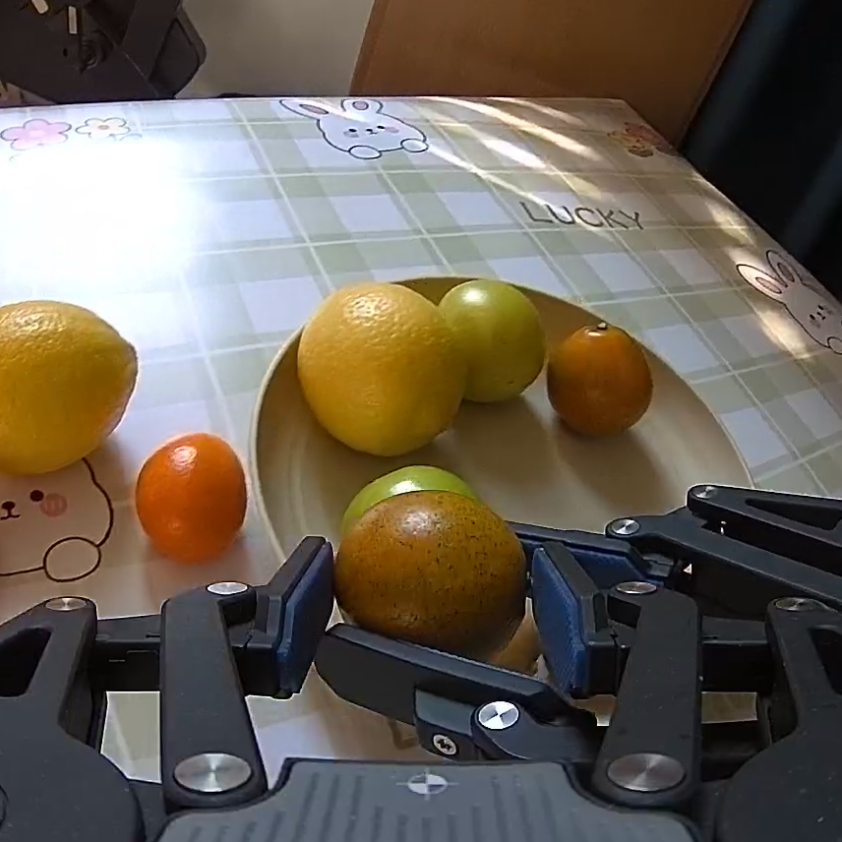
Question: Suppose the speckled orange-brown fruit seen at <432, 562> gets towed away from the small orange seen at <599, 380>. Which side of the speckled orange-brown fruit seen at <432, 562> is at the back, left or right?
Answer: Right

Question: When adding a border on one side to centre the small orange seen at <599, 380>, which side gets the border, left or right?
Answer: Right

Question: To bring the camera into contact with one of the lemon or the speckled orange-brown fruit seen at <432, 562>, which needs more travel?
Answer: The lemon

